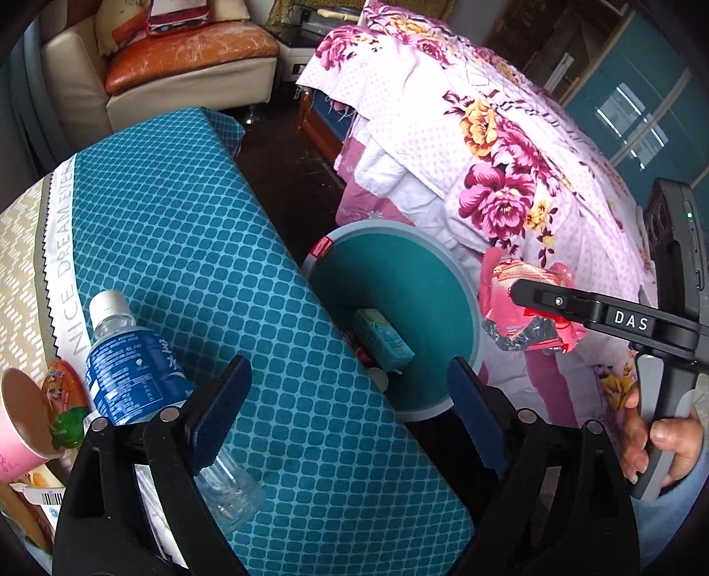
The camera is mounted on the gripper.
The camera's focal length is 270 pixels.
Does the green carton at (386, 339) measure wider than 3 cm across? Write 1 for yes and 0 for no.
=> 1
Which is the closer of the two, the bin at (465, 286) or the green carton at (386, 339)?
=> The bin.
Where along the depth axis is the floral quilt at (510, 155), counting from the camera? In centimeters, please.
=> Around 30.6 cm.
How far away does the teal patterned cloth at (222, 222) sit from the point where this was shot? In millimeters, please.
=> Around 211 mm.
